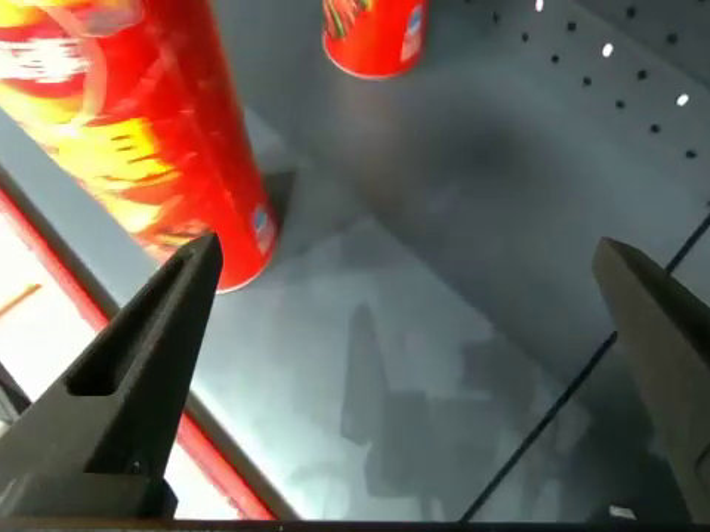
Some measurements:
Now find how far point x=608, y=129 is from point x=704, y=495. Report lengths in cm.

26.8 cm

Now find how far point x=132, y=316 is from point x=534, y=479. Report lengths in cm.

22.6 cm

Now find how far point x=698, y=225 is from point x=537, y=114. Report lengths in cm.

11.7 cm

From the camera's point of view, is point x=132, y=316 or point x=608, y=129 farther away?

point x=608, y=129

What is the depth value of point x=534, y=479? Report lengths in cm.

24.3 cm

